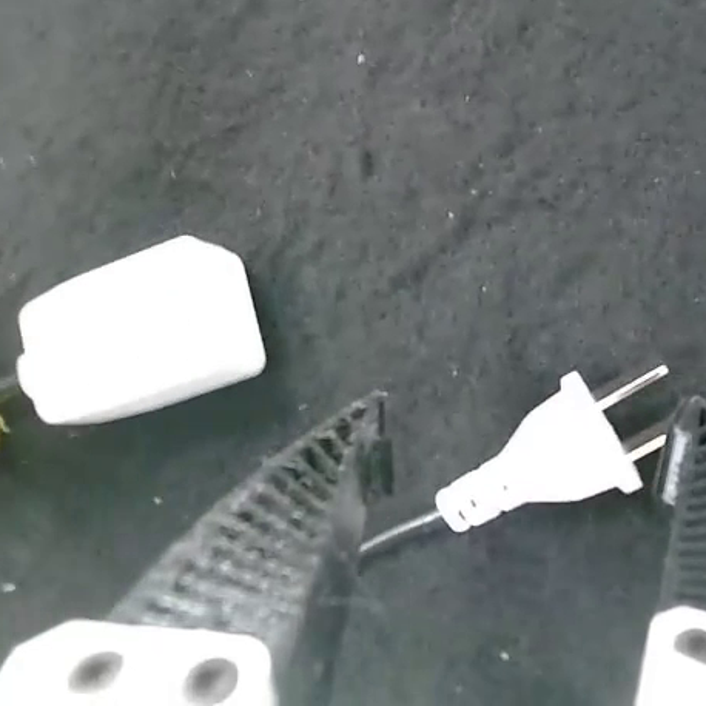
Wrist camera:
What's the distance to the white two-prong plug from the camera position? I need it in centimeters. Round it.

14 cm.

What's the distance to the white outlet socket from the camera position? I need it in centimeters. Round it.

15 cm.

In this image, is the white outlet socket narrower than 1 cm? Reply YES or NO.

NO.

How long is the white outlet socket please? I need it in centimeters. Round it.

6 cm.

